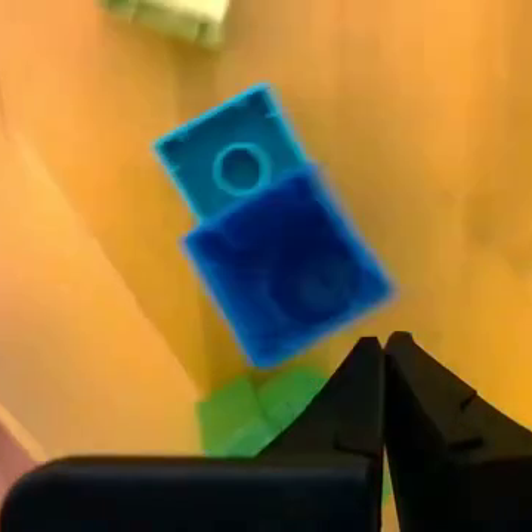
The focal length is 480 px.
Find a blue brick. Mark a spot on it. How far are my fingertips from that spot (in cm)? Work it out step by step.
Where the fingertips would meet: pixel (377, 354), depth ≈ 11.0 cm
Blue brick: pixel (226, 154), depth ≈ 11.9 cm
Forward = object depth - fingertip depth = 11.9 - 11.0 = 0.9 cm
Right of the fingertips ≈ -3.7 cm
Down from the fingertips ≈ -4.8 cm
Total distance = sqrt(forward^2 + right^2 + down^2) = sqrt(0.9^2 + (-3.7)^2 + (-4.8)^2) = 6.1 cm
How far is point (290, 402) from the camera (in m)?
0.148
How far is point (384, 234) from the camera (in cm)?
16.0
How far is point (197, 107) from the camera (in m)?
0.137
